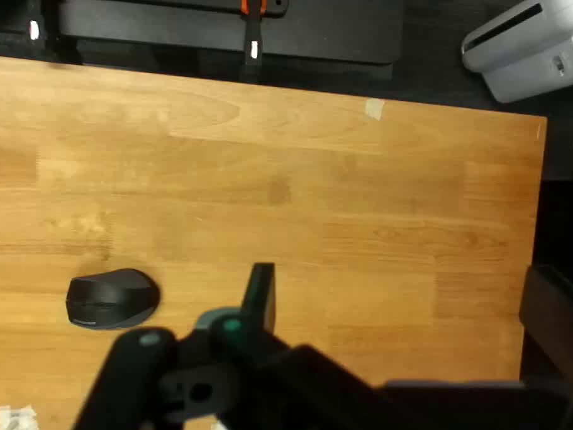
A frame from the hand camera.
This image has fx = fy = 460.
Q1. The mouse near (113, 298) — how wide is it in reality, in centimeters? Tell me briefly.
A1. To grasp the mouse near (113, 298), the gripper must open about 6.4 centimeters.

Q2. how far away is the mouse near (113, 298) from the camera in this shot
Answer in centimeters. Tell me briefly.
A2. In this image, the depth of the mouse near (113, 298) is roughly 52.6 centimeters.

